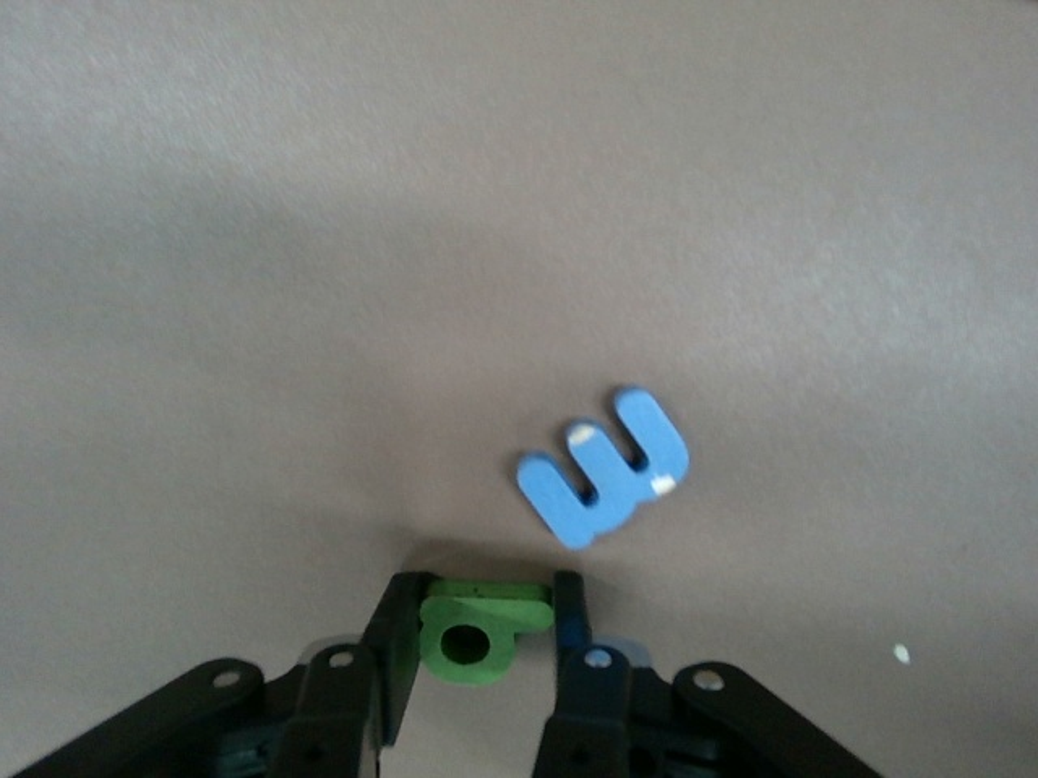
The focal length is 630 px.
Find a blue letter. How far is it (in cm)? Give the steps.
Position in the image: (604, 467)
Opposite edges: (537, 514), (672, 423)
Apparent size = sqrt((672 - 537)**2 + (514 - 423)**2) = 163 px
Actual size ~ 3.6 cm
Depth = focal length * actual size / apparent size = 630 * 3.6 / 163 = 13.9 cm
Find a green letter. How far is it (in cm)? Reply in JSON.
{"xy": [474, 626], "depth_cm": 15.5}
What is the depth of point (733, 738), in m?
0.095
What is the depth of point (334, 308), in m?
0.143
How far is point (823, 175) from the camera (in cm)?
13.5
